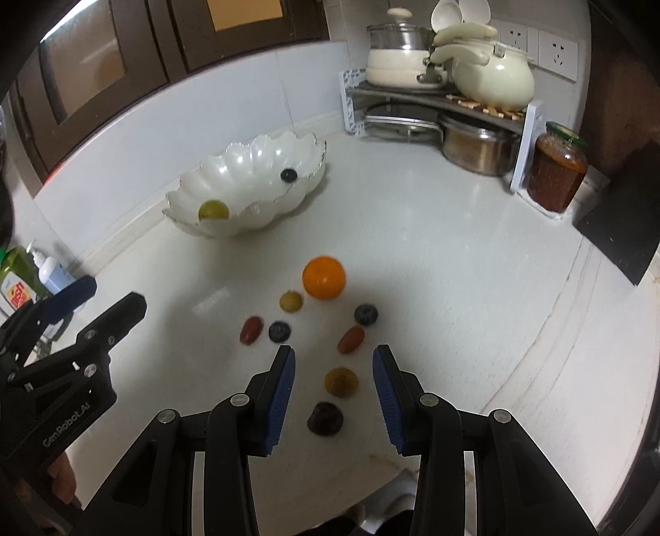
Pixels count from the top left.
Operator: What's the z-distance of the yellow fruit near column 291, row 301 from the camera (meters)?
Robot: 0.25
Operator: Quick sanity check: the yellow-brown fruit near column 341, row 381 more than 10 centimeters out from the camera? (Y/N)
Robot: Y
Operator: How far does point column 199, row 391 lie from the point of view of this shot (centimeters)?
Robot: 22
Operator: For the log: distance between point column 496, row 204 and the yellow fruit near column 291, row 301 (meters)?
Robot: 0.34
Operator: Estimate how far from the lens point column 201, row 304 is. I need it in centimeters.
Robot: 29
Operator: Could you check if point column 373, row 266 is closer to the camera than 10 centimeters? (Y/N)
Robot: N
